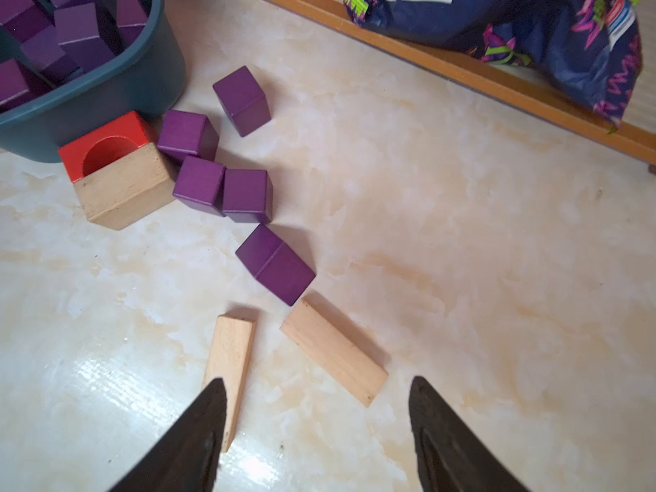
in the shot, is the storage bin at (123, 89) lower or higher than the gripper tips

Higher

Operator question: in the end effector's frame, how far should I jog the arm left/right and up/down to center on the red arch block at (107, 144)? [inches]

Left: 5.9 in; up: 2.2 in

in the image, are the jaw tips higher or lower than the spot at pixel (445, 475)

Higher

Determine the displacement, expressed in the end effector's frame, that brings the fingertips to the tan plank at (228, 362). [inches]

Left: 2.3 in; down: 2.4 in; forward: 2.6 in

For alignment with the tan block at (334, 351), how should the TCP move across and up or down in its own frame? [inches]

Right: 0.5 in; down: 2.3 in

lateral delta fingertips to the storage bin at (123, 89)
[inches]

Left: 5.0 in

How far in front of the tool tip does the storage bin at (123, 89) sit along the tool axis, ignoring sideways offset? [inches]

5.4 in

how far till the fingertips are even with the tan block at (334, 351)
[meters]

0.072 m

